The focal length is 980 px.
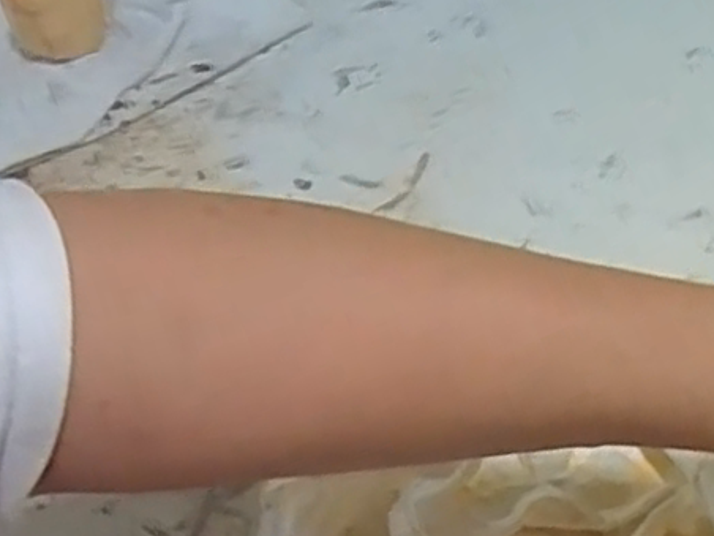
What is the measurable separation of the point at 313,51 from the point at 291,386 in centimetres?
46.0

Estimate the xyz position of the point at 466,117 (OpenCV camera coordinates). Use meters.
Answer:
(0.068, -0.093, 0.601)

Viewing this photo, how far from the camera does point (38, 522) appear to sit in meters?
0.479

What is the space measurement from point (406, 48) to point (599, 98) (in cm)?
13.4

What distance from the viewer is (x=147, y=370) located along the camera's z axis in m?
0.217

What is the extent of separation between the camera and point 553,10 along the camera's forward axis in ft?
2.062

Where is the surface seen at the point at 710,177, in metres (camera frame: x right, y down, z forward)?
(0.197, -0.050, 0.536)

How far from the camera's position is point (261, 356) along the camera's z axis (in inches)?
8.64

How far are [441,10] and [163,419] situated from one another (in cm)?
48.9

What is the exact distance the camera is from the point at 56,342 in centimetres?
21.2

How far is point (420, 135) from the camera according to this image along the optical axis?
1.960 feet

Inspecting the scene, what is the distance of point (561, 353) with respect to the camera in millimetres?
232

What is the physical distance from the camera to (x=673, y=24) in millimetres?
608

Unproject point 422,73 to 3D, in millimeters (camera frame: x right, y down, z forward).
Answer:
(42, -124, 621)

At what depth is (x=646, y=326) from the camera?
23.8 centimetres
